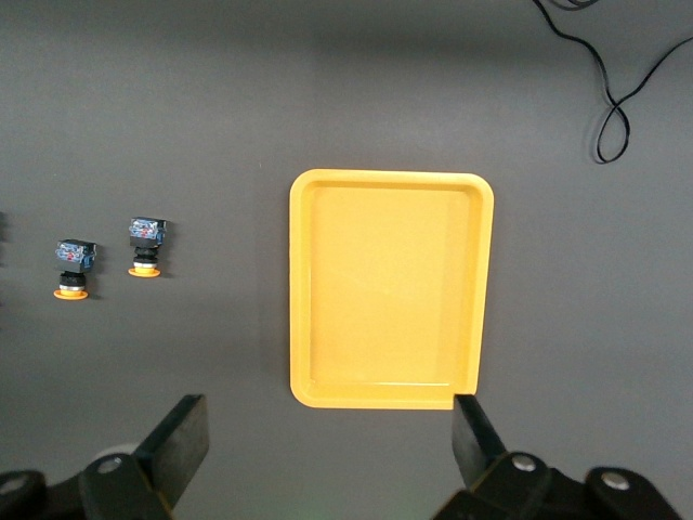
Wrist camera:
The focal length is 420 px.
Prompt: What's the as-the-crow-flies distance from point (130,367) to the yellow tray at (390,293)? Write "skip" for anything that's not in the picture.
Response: Roughly 0.400 m

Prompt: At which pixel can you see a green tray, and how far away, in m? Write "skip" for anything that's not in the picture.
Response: skip

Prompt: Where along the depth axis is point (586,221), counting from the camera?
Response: Roughly 0.580 m

